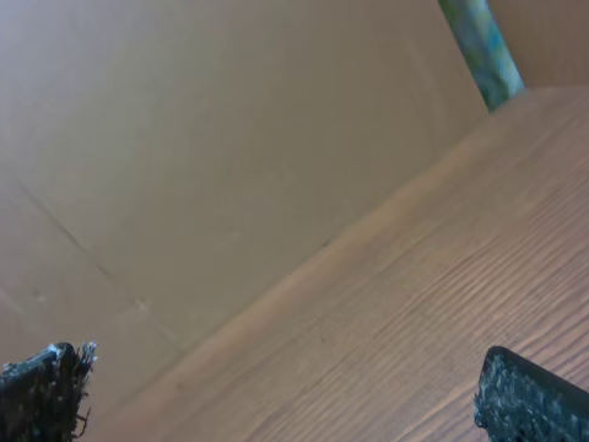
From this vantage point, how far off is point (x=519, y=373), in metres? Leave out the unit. 0.080
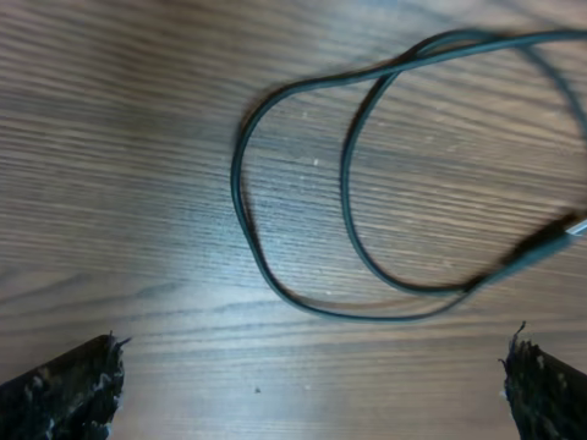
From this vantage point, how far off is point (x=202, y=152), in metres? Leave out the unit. 0.181
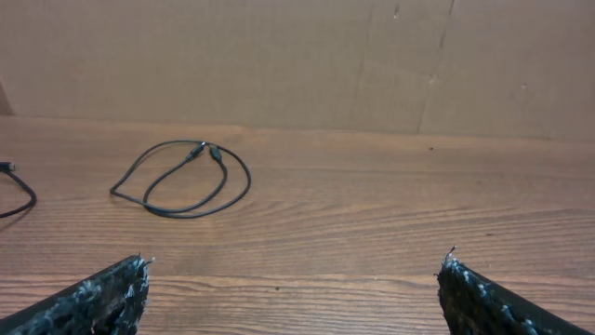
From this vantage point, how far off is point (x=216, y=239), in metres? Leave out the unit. 0.337
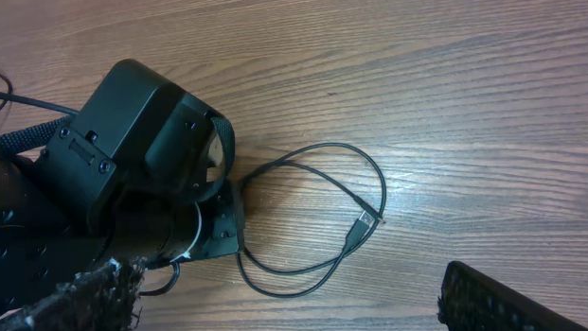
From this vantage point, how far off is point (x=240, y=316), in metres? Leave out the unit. 0.348
